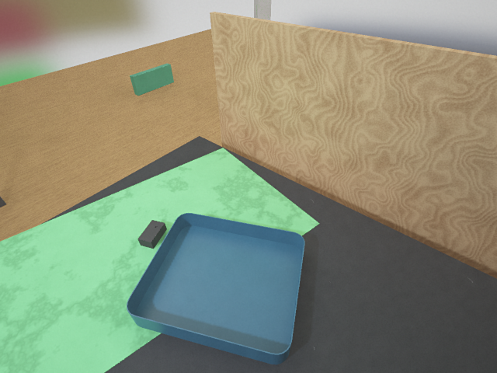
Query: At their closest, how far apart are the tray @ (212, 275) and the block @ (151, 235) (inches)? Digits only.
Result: 1.3
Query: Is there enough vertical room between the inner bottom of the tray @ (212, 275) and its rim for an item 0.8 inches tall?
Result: Yes.
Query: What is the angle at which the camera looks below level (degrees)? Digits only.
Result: 41
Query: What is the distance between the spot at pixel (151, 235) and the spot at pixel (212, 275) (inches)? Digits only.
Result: 6.9
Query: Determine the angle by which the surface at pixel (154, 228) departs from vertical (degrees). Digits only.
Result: 88
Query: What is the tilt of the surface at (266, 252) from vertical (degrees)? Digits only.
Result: 90
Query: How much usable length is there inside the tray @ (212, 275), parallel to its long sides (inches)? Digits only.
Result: 11.7
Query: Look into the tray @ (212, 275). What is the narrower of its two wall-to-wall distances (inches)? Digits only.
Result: 9.9
